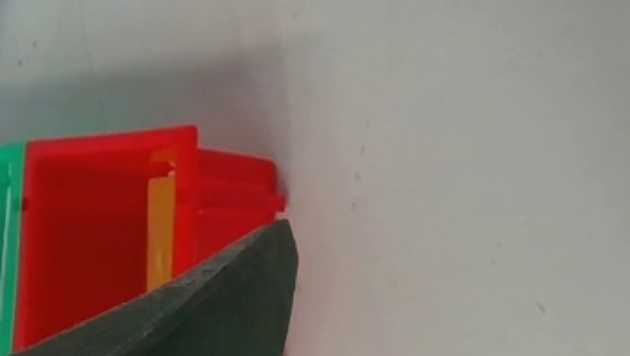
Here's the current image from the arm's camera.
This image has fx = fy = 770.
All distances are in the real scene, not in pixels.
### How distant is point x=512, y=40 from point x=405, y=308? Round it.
15 centimeters

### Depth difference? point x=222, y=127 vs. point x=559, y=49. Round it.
12 centimeters

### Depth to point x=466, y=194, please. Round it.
39 centimeters

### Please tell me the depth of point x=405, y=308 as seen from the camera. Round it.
41 centimeters

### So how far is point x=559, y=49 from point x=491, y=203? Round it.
8 centimeters

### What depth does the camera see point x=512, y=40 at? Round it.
38 centimeters

